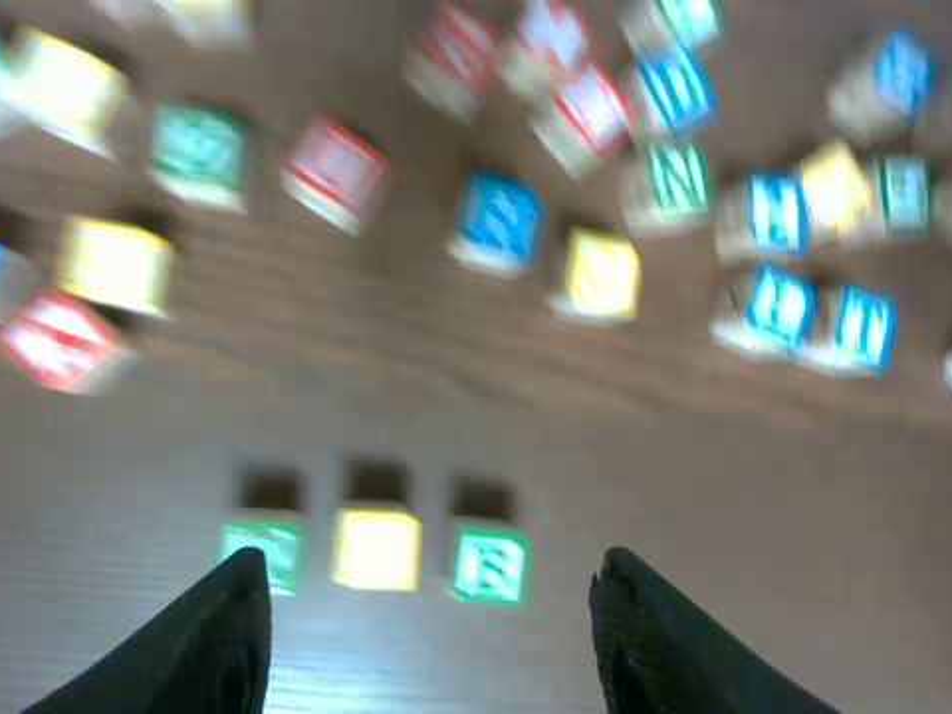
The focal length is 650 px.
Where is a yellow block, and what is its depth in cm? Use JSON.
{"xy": [375, 534], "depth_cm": 26.2}
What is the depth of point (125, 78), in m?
0.292
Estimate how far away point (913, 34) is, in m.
0.363
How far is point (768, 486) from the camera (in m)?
0.328
